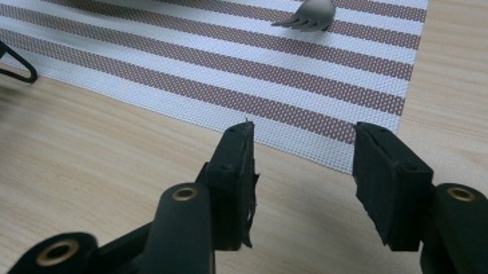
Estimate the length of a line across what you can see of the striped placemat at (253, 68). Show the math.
True span ≈ 23.6 cm
Opposite edges: (38, 68), (412, 68)
Apparent span = 412 - 38 = 374 px
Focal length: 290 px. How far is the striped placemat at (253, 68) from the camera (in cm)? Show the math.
Depth = focal length * true span / apparent span = 290 * 23.6 / 374 = 18.3 cm
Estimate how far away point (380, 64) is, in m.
0.161
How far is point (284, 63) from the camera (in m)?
0.169
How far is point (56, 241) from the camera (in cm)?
5.5
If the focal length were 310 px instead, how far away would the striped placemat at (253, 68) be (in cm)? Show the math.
Depth = focal length * true span / apparent span = 310 * 23.6 / 374 = 19.6 cm
